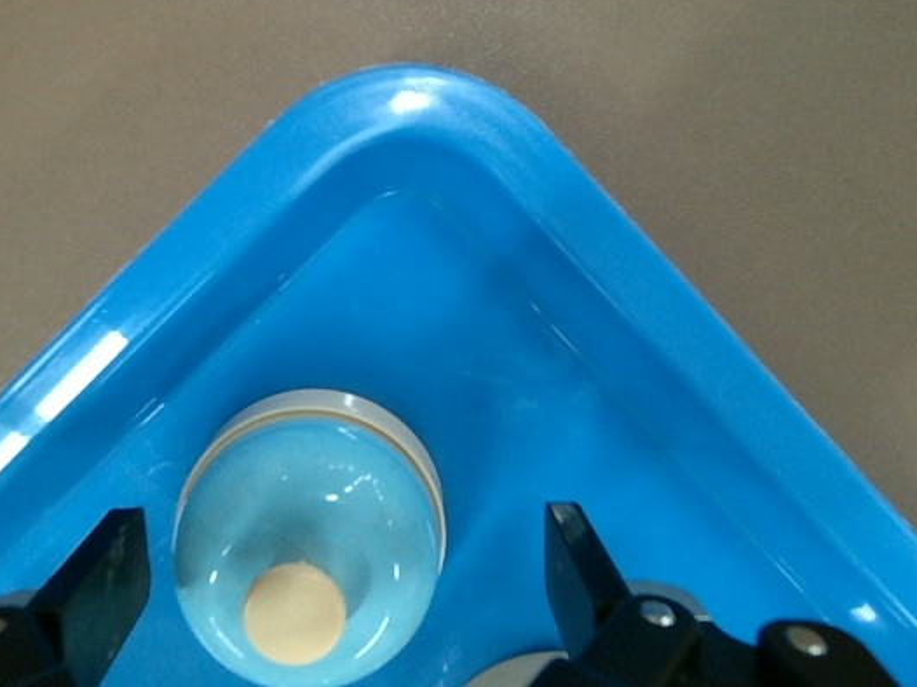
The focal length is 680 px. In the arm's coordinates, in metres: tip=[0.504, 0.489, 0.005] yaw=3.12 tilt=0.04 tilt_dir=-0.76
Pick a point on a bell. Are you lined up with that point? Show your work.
Bell: at (309, 530)
Going straight down, the gripper lands at: (346, 516)
Error right in the picture ≈ -0.004 m
Error up in the picture ≈ 0.010 m (as if seen from straight overhead; perspective puts the point's pixel below the landing spot)
Picture right, in the arm's axes = (cos(yaw), sin(yaw)) = (cos(3.12), sin(3.12)) = (-1.000, 0.022)
Picture up, in the arm's axes = (-sin(yaw), cos(yaw)) = (-0.022, -1.000)
Move = error right · picture right + error up · picture up = -0.004 · (-1.000, 0.022) + 0.010 · (-0.022, -1.000) = (0.004, -0.010) m
Goal = tip + move = (0.504, 0.489) + (0.004, -0.010) = (0.508, 0.479) m
Length of the move = √(0.004² + (-0.010)²) = 0.011 m
Lined up (within 0.02 m)? 0.011 < 0.02, so yes
